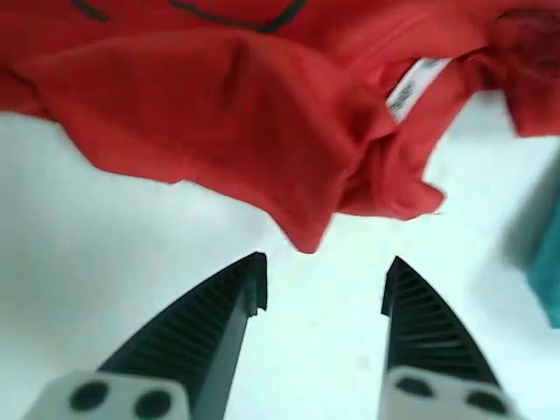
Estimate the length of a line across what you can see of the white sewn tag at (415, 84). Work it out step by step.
Real size: about 1.1 cm
Edges: (404, 75), (424, 91)
Size in pixels = sqrt((424 - 404)^2 + (91 - 75)^2) = 26 px
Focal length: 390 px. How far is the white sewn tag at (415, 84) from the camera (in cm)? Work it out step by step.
Depth = focal length * real size / size in pixels = 390 * 1.1 / 26 = 16.5 cm
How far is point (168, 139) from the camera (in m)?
0.160
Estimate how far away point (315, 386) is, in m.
0.205
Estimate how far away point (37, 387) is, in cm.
20.9
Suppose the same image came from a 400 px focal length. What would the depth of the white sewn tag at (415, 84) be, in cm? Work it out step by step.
Depth = focal length * real size / size in pixels = 400 * 1.1 / 26 = 16.9 cm
